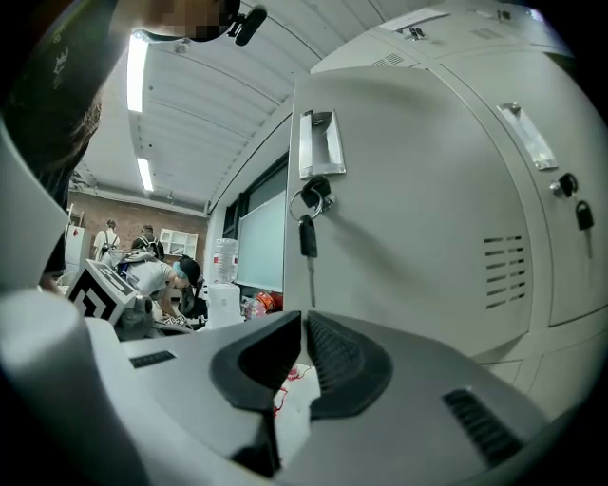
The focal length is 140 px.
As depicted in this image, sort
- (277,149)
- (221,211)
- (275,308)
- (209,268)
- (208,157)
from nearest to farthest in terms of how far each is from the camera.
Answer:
(275,308)
(277,149)
(208,157)
(209,268)
(221,211)

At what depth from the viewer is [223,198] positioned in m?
3.08

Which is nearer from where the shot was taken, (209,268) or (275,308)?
(275,308)

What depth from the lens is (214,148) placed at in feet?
6.30

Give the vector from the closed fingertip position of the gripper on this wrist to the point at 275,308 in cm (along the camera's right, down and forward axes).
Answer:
(-30.4, 70.9, 136.7)

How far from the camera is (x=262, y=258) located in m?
1.88

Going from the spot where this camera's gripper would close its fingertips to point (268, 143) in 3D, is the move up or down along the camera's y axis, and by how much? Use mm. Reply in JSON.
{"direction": "up", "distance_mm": 1338}

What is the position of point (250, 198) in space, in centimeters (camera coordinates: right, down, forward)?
(-108.0, -84.4, 276.2)

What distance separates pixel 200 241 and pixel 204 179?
1.90 metres

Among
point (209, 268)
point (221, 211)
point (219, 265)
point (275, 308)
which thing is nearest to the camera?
point (219, 265)

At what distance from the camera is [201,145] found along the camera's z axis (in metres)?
1.80

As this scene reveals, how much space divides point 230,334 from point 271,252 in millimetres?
1720

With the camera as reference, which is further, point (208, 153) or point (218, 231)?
point (218, 231)

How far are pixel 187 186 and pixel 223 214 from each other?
1151mm

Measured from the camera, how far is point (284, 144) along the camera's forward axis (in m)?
1.69

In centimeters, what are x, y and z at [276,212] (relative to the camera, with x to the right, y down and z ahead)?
(-34.0, -36.2, 181.0)

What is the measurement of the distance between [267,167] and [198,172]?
1640 millimetres

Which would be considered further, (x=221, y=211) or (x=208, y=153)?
(x=221, y=211)

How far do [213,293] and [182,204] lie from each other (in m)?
3.76

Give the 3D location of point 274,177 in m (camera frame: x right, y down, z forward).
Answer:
(-0.460, -0.997, 2.125)

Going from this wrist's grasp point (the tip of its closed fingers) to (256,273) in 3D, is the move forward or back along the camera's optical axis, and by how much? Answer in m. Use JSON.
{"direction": "forward", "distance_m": 1.840}

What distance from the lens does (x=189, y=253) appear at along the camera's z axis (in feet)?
11.75

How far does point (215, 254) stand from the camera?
4.298 ft

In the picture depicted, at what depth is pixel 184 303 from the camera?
4.890 feet

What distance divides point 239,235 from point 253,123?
6.438ft

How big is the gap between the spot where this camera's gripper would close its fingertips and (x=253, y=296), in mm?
2266

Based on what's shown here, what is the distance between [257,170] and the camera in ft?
7.19
